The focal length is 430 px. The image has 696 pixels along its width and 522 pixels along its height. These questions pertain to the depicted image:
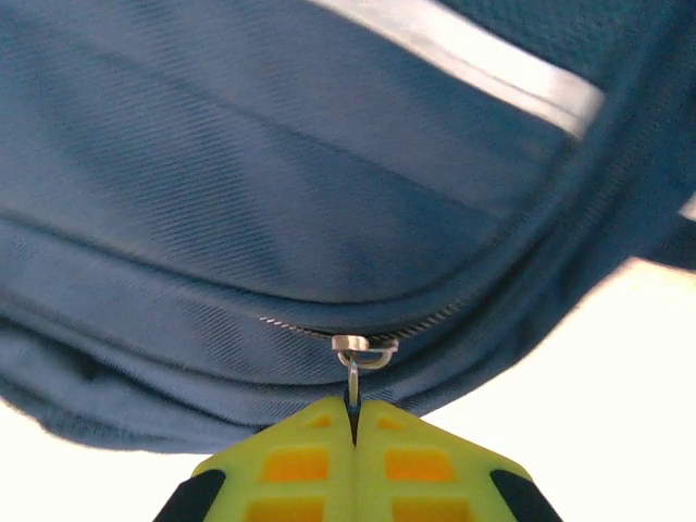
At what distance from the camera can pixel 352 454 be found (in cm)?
6.8

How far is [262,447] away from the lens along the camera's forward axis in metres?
0.071

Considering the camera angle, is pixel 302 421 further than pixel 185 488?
Yes

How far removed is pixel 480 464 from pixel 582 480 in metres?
0.168

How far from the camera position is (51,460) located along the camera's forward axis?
221 mm

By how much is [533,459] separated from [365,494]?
0.169m

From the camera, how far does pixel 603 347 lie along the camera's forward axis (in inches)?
7.49

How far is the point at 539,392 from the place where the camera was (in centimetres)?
19.3

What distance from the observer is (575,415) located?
192 millimetres

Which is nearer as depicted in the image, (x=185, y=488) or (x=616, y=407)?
(x=185, y=488)

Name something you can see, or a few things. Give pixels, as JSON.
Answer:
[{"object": "slider", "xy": [364, 346]}, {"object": "backpack", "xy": [272, 163]}]

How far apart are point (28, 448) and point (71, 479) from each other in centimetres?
2.9

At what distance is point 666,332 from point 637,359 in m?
0.017

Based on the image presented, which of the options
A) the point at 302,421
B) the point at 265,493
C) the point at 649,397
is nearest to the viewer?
the point at 265,493

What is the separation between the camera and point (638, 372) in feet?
0.620

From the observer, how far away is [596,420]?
0.191 metres

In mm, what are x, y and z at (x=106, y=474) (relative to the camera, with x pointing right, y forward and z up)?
(-126, 217, -108)

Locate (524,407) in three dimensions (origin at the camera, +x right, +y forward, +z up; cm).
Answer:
(8.0, 19.4, -6.5)
